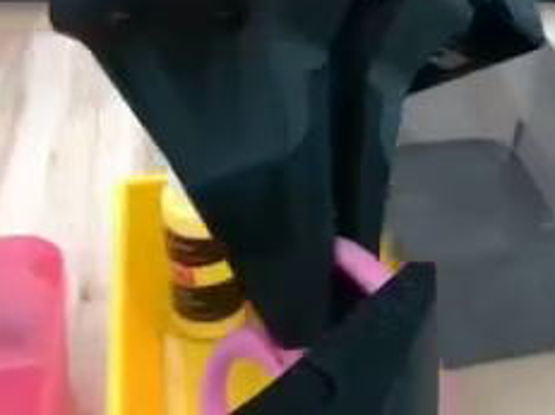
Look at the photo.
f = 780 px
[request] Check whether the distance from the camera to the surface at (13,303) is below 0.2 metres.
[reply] no
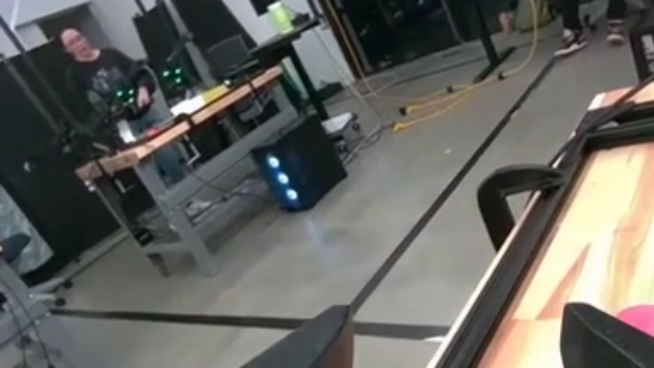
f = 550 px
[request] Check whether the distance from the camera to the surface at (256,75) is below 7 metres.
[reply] yes
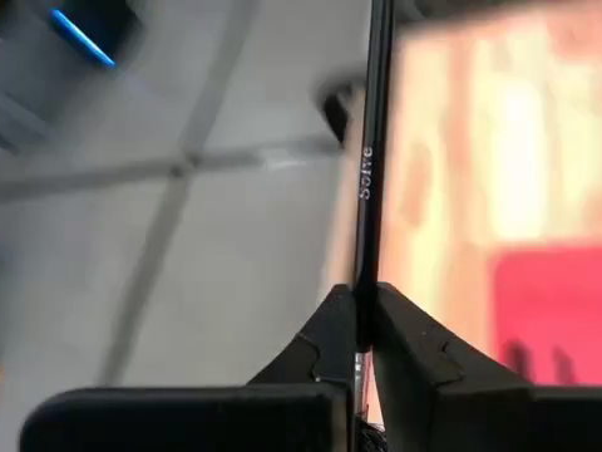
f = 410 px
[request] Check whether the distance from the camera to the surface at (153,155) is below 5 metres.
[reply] yes
